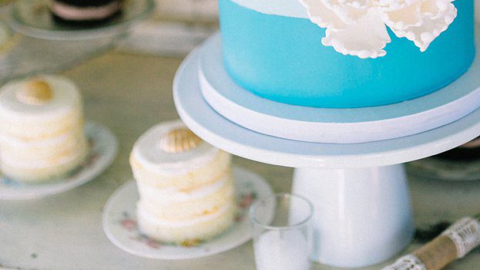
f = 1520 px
**Question:** Roughly how long would you say the floral patterned plate at <179, 251> is?
**Answer:** 5.4 inches

